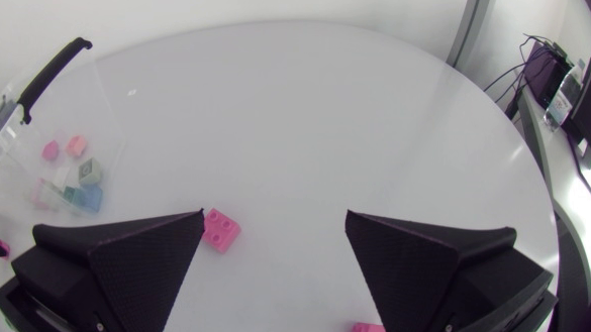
**Depth of the point at [399, 152] from the viewer? Reply in plain English.**
The photo places the point at [399, 152] at a depth of 11.1 inches.

**Give the depth of the point at [324, 164] relative to the camera. Reply in plain English.**
The estimated depth of the point at [324, 164] from the camera is 10.5 inches.

**Is the camera more than 10 inches away from the point at [295, 30]?**
Yes

